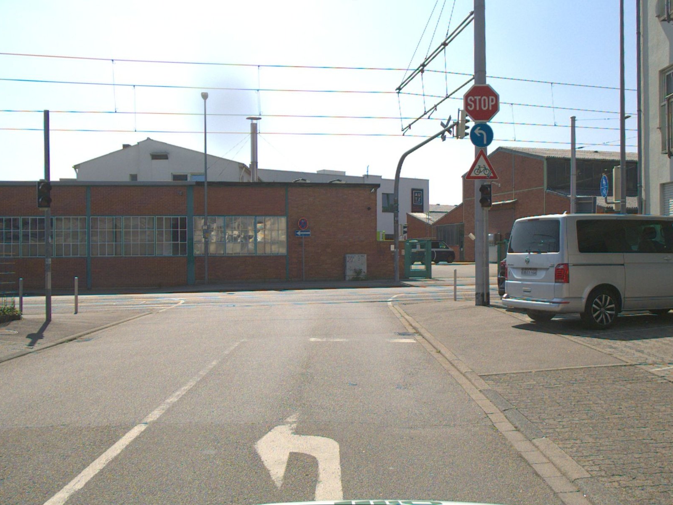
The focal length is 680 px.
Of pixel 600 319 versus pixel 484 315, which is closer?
pixel 600 319

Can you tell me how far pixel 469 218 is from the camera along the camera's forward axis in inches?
2313

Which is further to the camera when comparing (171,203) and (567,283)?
(171,203)

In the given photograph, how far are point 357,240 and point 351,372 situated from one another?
94.7 feet

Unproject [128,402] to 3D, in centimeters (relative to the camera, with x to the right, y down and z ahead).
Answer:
(-213, 146, 702)

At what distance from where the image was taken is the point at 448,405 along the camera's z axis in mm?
6795

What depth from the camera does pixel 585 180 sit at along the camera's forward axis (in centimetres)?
4884

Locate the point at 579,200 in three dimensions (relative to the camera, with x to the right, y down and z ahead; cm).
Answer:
(1478, -303, 4094)

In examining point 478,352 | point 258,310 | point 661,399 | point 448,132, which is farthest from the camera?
point 448,132

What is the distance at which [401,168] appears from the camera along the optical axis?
35684 mm

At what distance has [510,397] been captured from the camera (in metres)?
7.01

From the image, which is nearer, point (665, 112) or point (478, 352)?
point (478, 352)

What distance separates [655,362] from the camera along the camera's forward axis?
8303mm

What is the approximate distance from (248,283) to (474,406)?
29228 millimetres

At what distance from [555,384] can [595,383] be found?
435 millimetres

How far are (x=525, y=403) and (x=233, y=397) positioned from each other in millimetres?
3009

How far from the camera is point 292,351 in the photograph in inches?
412

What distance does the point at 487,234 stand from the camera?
182ft

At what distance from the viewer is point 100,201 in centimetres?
3526

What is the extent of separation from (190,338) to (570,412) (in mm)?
7898

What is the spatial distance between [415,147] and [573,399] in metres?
27.1

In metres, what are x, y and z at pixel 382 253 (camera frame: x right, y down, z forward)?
(2.55, 0.07, 37.73)

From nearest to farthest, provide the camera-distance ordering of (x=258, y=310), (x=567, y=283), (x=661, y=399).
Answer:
(x=661, y=399), (x=567, y=283), (x=258, y=310)
